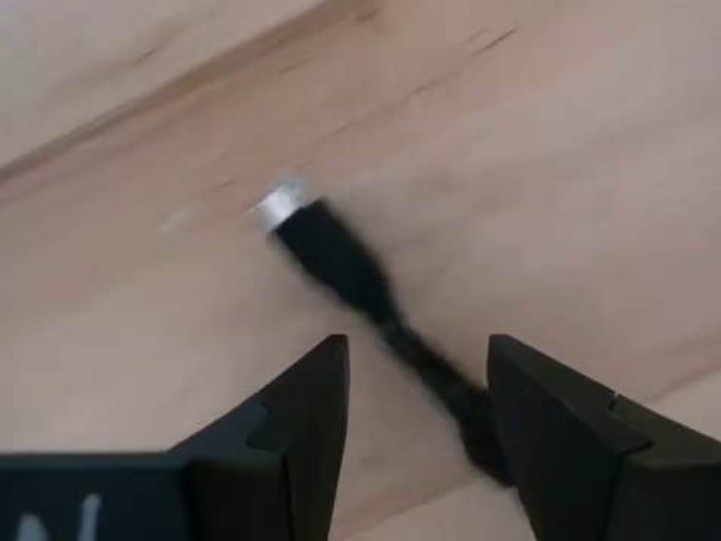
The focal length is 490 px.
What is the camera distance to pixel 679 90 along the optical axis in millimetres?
127

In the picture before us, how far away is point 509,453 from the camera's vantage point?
93 millimetres

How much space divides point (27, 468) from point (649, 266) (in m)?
0.14

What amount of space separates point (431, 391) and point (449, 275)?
0.03m

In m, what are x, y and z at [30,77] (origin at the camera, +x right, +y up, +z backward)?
(-0.092, 0.054, -0.139)

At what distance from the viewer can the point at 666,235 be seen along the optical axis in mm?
130

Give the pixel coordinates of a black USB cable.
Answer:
(343, 274)

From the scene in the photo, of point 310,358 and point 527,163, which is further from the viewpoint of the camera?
point 527,163

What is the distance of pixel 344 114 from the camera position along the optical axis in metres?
0.13

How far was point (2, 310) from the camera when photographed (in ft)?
0.47

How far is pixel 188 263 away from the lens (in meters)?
0.14

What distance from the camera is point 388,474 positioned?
139 millimetres

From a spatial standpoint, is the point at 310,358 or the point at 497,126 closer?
the point at 310,358

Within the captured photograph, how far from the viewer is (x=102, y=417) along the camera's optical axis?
0.14m

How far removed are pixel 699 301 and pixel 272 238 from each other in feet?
0.39

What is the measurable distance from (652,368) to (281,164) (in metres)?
0.12

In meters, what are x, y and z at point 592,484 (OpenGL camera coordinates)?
(0.032, -0.029, -0.064)
